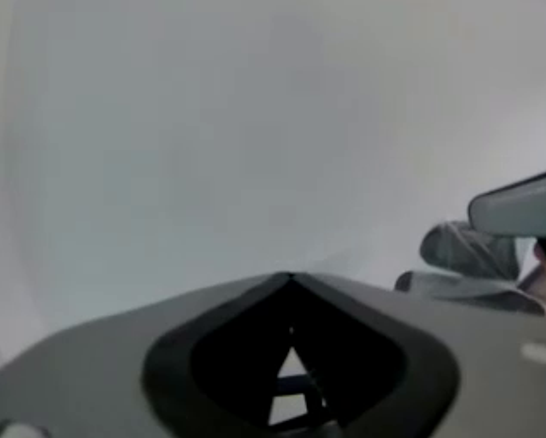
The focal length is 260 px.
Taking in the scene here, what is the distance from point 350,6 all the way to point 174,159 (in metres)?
0.876

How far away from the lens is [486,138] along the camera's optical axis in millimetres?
976

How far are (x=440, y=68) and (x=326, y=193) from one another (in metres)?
0.777

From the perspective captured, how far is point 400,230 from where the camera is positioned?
926 mm

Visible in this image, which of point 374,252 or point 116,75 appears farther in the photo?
point 374,252

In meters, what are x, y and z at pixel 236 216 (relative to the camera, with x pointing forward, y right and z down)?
(0.799, -0.110, -0.006)

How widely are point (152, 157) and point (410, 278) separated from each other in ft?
2.894

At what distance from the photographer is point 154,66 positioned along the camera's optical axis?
66.8cm

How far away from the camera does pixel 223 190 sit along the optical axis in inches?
30.65

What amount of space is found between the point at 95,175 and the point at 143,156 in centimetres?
16.4

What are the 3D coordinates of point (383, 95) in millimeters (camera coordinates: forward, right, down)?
(833, 414, -439)

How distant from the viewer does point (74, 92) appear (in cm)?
63.0

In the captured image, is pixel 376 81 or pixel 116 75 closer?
pixel 116 75

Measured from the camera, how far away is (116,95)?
66.2cm

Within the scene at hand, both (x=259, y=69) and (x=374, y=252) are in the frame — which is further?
(x=374, y=252)

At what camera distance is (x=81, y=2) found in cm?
56.4

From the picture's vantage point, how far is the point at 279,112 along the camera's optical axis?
771 millimetres

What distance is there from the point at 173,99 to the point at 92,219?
1.469 ft

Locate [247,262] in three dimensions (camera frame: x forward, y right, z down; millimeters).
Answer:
(830, -80, 138)

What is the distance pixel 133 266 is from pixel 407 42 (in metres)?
1.309

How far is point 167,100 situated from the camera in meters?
0.697
